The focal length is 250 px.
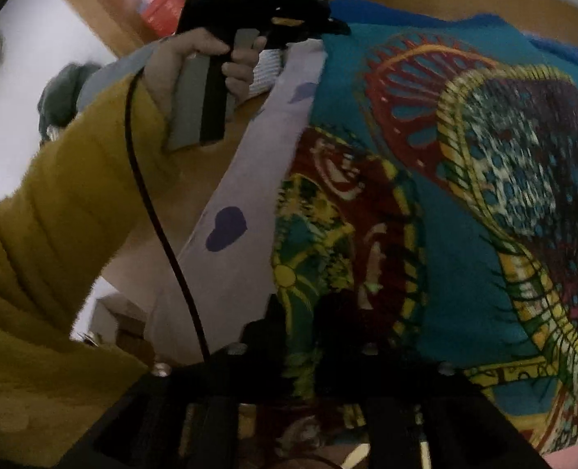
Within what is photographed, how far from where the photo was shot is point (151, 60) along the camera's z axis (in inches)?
4.71

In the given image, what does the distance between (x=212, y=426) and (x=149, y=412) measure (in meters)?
0.021

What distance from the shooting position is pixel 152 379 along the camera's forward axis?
65mm

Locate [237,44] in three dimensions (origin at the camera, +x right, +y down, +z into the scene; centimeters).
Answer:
(-3.9, -13.9, 14.3)

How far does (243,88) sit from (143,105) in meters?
0.075

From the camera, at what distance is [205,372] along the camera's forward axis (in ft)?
0.232

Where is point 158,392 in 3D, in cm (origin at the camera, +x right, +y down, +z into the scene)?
(-4.0, 4.8, 5.8)

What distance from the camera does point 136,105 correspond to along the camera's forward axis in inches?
5.14

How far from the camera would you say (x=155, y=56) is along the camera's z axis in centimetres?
11.9

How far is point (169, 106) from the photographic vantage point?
0.146 metres

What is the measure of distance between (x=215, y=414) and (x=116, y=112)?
6.92 inches

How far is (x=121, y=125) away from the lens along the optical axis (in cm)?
13.0

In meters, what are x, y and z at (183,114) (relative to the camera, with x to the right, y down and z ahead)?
(-0.076, -0.086, 0.155)

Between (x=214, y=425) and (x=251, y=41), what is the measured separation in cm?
21.3

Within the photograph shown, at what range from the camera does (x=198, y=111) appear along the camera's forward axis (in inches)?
6.09

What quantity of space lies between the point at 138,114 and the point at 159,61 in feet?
0.129

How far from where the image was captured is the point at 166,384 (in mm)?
62
